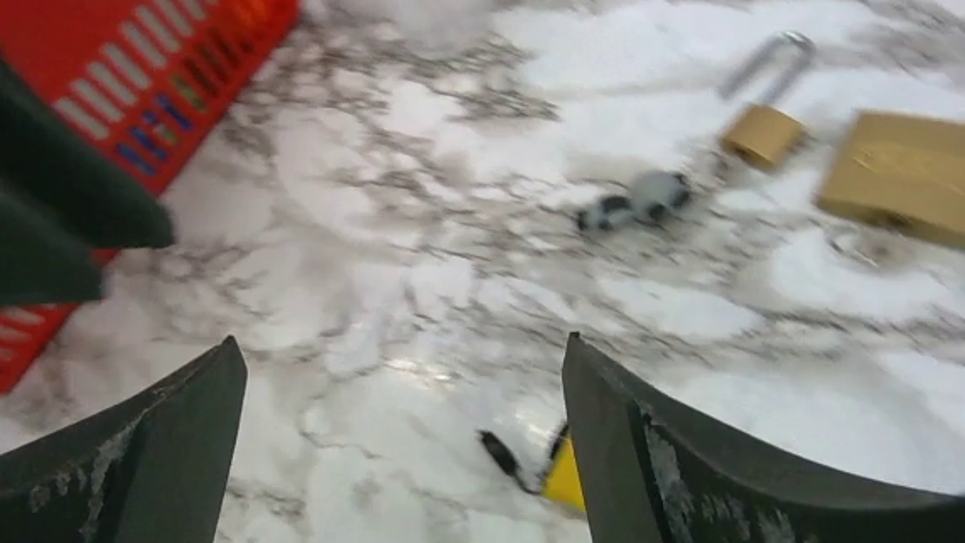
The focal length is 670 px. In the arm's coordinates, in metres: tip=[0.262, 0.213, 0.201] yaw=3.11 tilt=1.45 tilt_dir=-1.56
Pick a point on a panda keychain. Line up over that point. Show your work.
Panda keychain: pixel (658, 194)
Going straight down, the gripper lands at: (565, 522)
Gap right in the picture ≈ 0.070 m
Gap up in the picture ≈ 0.138 m
Picture right, in the arm's axes = (cos(yaw), sin(yaw)) = (cos(3.11), sin(3.11)) = (-1.000, 0.032)
Picture up, in the arm's axes = (-sin(yaw), cos(yaw)) = (-0.032, -1.000)
Move = gap right × picture right + gap up × picture up = 0.070 × (-1.000, 0.032) + 0.138 × (-0.032, -1.000) = (-0.074, -0.136) m
Goal = tip + move = (0.262, 0.213) + (-0.074, -0.136) = (0.188, 0.077) m
Distance to move = √((-0.074)² + (-0.136)²) = 0.155 m
Lined up before the move (within 0.02 m)? 0.155 ≥ 0.02, so no
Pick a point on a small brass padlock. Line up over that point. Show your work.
Small brass padlock: pixel (765, 134)
Going straight down, the gripper lands at: (565, 522)
Gap right in the picture ≈ 0.125 m
Gap up in the picture ≈ 0.165 m
Picture right, in the arm's axes = (cos(yaw), sin(yaw)) = (cos(3.11), sin(3.11)) = (-1.000, 0.032)
Picture up, in the arm's axes = (-sin(yaw), cos(yaw)) = (-0.032, -1.000)
Move = gap right × picture right + gap up × picture up = 0.125 × (-1.000, 0.032) + 0.165 × (-0.032, -1.000) = (-0.130, -0.161) m
Goal = tip + move = (0.262, 0.213) + (-0.130, -0.161) = (0.132, 0.052) m
Distance to move = √((-0.130)² + (-0.161)²) = 0.207 m
Lined up before the move (within 0.02 m)? 0.207 ≥ 0.02, so no
